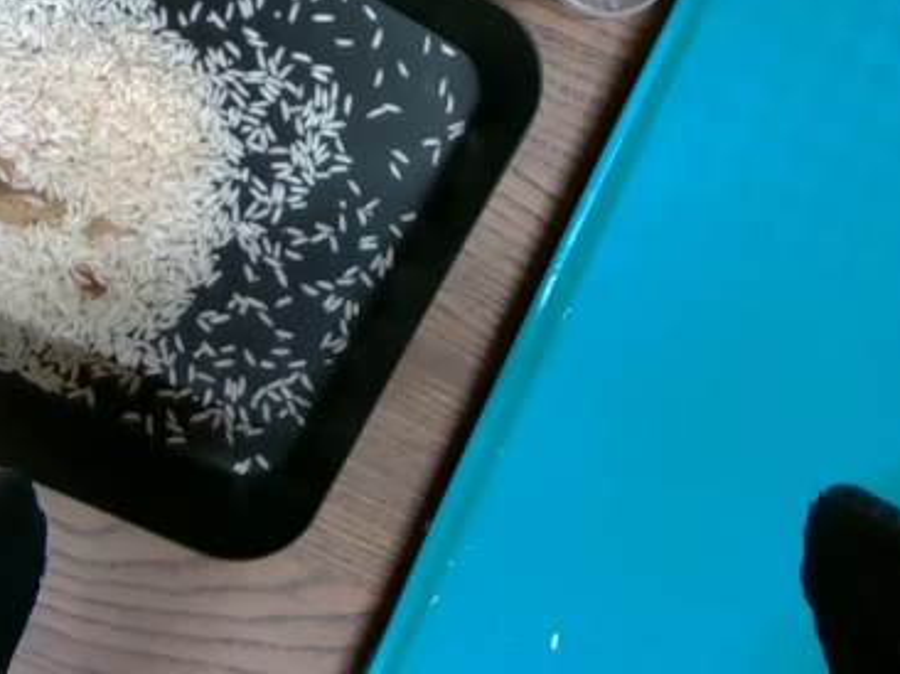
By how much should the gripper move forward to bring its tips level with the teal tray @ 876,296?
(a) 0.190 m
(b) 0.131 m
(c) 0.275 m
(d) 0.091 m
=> a
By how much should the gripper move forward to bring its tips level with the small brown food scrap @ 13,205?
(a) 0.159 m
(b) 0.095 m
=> a
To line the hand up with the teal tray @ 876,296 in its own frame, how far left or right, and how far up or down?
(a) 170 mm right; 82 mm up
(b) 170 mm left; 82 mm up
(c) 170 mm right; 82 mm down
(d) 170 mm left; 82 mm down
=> c
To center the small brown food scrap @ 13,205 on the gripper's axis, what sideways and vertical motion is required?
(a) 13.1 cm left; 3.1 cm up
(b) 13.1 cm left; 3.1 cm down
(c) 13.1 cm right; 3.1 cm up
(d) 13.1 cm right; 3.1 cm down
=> b
